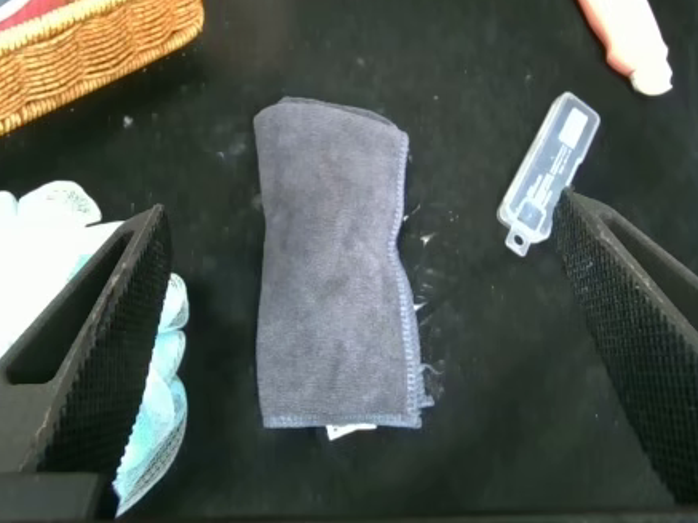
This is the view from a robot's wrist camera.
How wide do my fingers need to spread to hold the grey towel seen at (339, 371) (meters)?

It measures about 0.077 m.

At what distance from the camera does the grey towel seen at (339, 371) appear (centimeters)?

26.5 cm or so.

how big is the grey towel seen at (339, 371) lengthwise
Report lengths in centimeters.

Around 17.2 cm, longest side.

